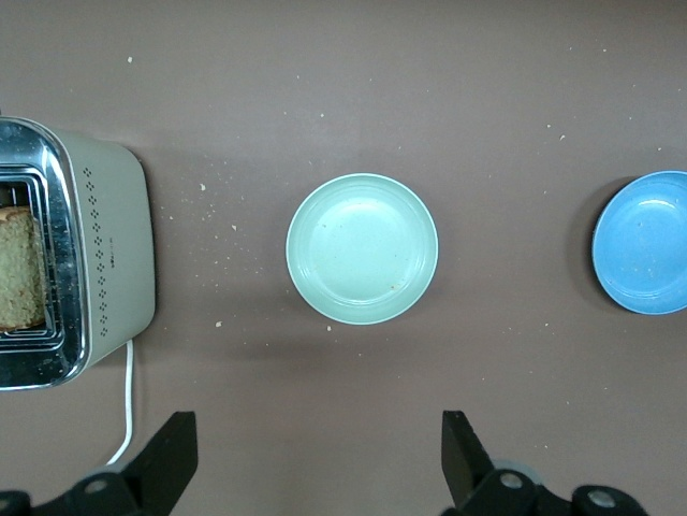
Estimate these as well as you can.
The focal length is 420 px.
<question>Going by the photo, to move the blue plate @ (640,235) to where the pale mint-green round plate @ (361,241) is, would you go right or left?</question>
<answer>left</answer>
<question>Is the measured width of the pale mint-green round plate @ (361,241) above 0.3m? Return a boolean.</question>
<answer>false</answer>
